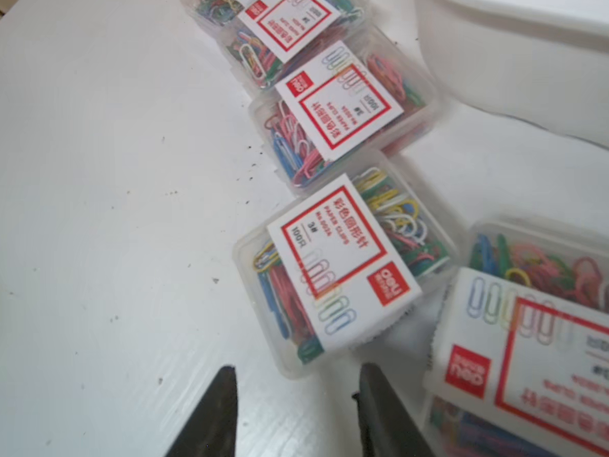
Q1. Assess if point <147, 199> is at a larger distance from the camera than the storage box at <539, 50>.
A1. Yes.

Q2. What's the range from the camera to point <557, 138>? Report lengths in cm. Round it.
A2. Depth: 13 cm.

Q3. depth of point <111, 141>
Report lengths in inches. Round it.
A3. It's roughly 8 in from the lens.

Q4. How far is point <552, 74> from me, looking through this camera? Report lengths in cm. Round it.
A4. Around 11 cm.

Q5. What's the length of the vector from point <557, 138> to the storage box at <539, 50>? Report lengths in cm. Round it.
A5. Just about 4 cm.

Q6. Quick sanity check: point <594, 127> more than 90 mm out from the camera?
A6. Yes.

